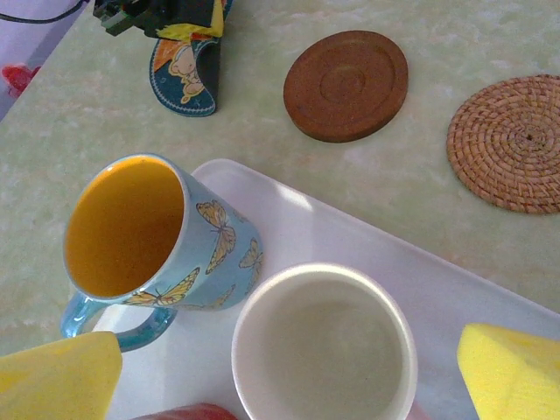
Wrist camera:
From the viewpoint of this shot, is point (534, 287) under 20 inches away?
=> Yes.
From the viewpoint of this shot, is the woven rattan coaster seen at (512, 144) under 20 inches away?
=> Yes.
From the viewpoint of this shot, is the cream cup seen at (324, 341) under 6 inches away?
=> No.
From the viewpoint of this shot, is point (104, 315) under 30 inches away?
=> Yes.
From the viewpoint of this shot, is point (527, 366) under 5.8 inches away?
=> Yes.
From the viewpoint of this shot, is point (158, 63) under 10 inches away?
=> No.
